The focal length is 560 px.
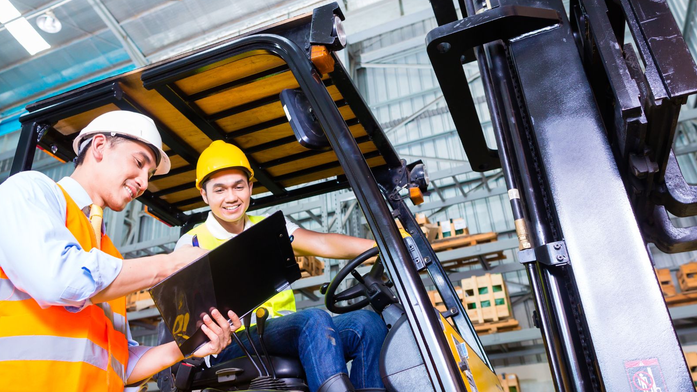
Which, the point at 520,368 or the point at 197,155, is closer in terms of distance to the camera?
the point at 197,155

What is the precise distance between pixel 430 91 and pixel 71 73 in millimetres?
9443

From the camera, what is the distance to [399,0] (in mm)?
13013

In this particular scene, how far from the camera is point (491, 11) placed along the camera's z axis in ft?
7.40

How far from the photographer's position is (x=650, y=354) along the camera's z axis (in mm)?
1729

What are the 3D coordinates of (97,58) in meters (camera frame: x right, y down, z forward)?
(-6.51, -3.57, 14.34)

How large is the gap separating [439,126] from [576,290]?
13.0 m

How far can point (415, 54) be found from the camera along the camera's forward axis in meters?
15.5

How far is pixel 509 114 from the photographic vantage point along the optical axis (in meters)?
2.29

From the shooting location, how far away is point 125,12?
43.3 feet

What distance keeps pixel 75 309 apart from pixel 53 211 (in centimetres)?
37

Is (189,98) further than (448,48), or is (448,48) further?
(189,98)

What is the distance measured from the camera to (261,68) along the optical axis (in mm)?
2747

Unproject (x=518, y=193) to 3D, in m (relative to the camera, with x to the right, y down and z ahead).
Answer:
(0.63, -0.01, 2.14)

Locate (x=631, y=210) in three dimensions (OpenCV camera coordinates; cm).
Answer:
(93, 5, 190)

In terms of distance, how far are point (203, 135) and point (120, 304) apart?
105 cm

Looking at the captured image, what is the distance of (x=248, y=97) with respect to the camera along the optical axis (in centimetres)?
293

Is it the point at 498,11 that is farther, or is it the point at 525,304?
the point at 525,304

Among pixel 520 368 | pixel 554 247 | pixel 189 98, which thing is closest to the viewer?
pixel 554 247

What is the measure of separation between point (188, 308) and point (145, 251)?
12.4m

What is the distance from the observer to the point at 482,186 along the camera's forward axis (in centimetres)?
1326

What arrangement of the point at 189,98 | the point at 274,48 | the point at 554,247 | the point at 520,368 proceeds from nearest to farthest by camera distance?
1. the point at 554,247
2. the point at 274,48
3. the point at 189,98
4. the point at 520,368

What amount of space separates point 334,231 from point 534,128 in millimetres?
9113
